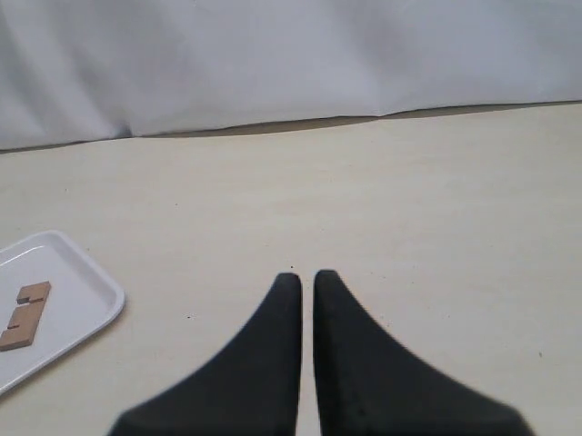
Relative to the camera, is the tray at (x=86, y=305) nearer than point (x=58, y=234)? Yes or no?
Yes
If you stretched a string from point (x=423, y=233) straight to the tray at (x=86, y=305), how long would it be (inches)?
About 12.6in
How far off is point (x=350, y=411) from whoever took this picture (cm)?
About 5.6cm
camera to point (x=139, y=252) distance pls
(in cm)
About 46.3cm
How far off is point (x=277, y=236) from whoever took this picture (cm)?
About 46.2cm
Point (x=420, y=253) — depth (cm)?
About 41.6cm
